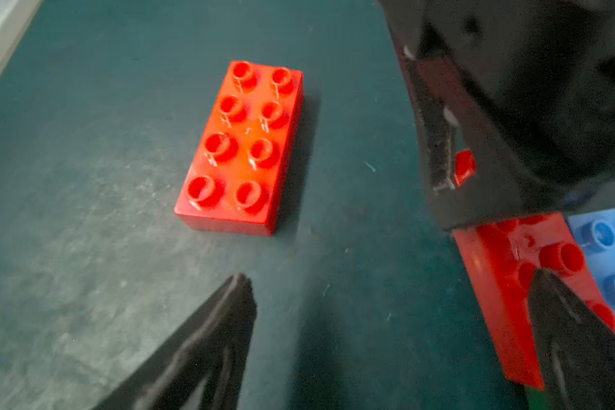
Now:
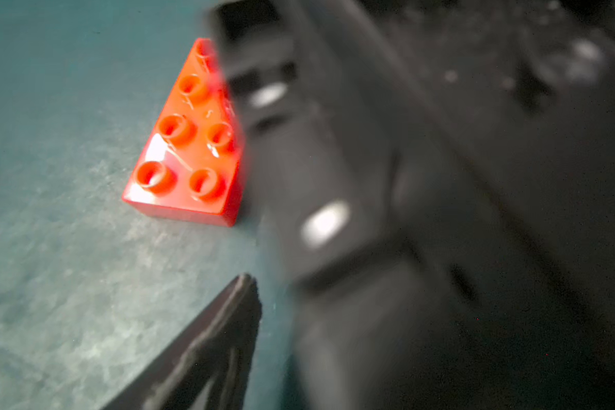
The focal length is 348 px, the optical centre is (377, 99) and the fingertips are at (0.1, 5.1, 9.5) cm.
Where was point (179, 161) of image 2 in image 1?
[224, 175]
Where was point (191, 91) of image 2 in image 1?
[230, 110]
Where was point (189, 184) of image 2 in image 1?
[235, 196]
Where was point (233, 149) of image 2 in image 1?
[272, 163]
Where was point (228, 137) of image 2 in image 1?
[267, 152]
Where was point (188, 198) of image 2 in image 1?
[233, 209]
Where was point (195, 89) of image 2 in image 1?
[234, 108]
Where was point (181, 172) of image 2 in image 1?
[227, 185]
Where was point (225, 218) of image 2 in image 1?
[267, 227]
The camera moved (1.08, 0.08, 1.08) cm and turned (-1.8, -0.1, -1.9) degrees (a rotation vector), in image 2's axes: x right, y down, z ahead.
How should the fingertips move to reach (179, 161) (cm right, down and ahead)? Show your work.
Same point in image 1: (224, 175)
Lens distortion: small
With the camera's turn undone = (224, 175) rotated by (1.8, 0.1, 1.9) degrees = (223, 159)
Parallax in x = 223 - 179 = 44 px
Pixels from centre = 223 - 377 = -154 px
Depth = (focal length × move right - pixels from centre × move ahead) / parallax = (348 × 1.08 - (-154) × 1.08) / 44 = (375.84 - (-166.32)) / 44 = 542.16 / 44 = 12.3 cm
Right of the camera ≈ -7.0 cm
Down from the camera ≈ 2.0 cm
From the fingertips = (right, down, depth) - fingertips = (-7.0, 2.0, 12.3) - (0.1, 5.1, 9.5) = (-7.1, -3.1, 2.8) cm
Between the fingers? no
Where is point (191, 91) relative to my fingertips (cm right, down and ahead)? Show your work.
Same point in image 1: (230, 110)
Lens distortion: small
With the camera's turn undone = (230, 110) rotated by (1.8, 0.1, 1.9) degrees = (231, 94)
Parallax in x = 231 - 191 = 40 px
Pixels from centre = 231 - 377 = -146 px
Depth = (focal length × move right - pixels from centre × move ahead) / parallax = (348 × 1.08 - (-146) × 1.08) / 40 = (375.84 - (-157.68)) / 40 = 533.52 / 40 = 13.3 cm
Right of the camera = (x - centre x) × depth / focal length = (191 - 377) × 13.3 / 348 = -7.1 cm
Down from the camera = (y - centre y) × depth / focal length = (91 - 99) × 13.3 / 348 = -0.3 cm
From the fingertips = (right, down, depth) - fingertips = (-7.1, -0.3, 13.3) - (0.1, 5.1, 9.5) = (-7.2, -5.4, 3.8) cm
Between the fingers? no
